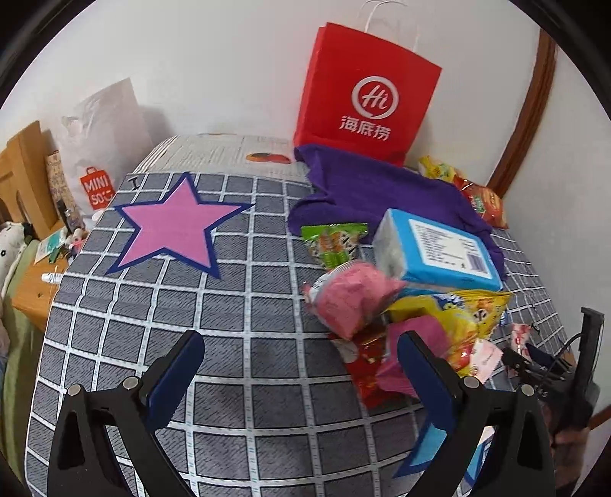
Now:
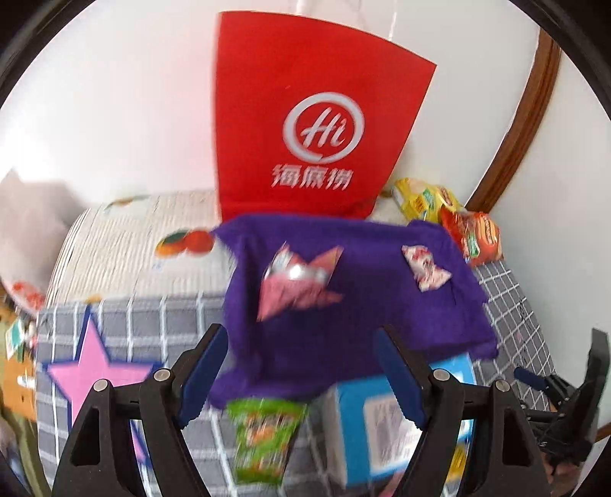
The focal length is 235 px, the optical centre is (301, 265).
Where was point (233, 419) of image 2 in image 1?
[305, 241]
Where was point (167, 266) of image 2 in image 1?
[256, 165]
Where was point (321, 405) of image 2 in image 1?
[373, 247]
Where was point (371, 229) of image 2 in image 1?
[402, 173]
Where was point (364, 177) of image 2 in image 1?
[397, 134]
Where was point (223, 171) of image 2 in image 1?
[311, 111]
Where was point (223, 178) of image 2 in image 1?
[309, 117]
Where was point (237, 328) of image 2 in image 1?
[319, 181]
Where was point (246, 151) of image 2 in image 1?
[328, 101]
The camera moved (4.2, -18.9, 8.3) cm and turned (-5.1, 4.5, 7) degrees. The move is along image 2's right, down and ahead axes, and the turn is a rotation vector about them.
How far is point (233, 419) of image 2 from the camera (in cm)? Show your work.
Same point in image 1: (305, 241)
Lens distortion: too large to triangulate
Depth ≈ 17.2 cm
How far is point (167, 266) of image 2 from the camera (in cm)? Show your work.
Same point in image 1: (256, 165)
Lens distortion: too large to triangulate
Depth ≈ 25.7 cm
